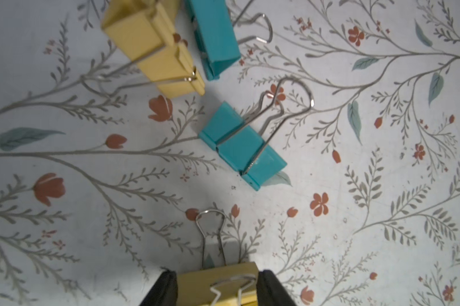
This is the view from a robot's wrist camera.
> Should the end effector go left or right so it's aligned with the teal clip at (x=239, y=145)?
Right, judging by the image.
> In the approach direction, what's the distance between the fingertips and the teal clip at (x=239, y=145)?
Roughly 4.8 centimeters.
> how far sideways is the yellow clip at (x=216, y=296) from the tool tip
0.1 centimeters to the right, roughly.
> please estimate depth for the yellow clip at (x=216, y=296)
It's 10.1 centimeters away.
